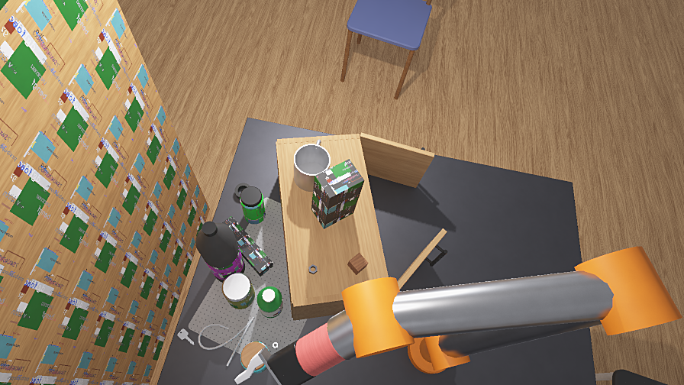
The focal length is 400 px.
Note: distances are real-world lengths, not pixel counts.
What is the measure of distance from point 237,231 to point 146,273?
627 millimetres

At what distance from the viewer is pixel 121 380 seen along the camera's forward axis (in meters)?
1.51

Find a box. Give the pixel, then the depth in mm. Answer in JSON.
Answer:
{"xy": [250, 248], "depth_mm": 1134}

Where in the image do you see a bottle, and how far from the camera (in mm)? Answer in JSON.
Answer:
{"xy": [269, 302], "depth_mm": 987}

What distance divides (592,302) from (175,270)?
174.1 cm

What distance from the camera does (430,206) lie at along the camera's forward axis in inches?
51.23

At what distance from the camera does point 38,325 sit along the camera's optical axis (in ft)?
3.22

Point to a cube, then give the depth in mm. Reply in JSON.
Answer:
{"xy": [357, 263], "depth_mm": 950}

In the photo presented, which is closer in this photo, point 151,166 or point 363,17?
point 151,166

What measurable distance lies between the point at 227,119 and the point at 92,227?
146.0 cm

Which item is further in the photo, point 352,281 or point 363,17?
point 363,17

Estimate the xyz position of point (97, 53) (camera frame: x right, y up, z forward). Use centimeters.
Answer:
(-60.7, 34.6, 100.0)

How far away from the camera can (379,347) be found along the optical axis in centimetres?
55.2

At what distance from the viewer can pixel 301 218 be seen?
1021mm

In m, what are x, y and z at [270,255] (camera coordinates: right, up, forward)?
(-0.207, -0.183, 1.170)

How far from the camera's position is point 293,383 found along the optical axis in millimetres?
643

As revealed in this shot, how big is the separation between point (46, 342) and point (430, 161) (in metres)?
1.12

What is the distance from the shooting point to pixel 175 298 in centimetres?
192.6

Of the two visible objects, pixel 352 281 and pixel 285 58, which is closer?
pixel 352 281

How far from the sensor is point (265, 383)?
1023 mm
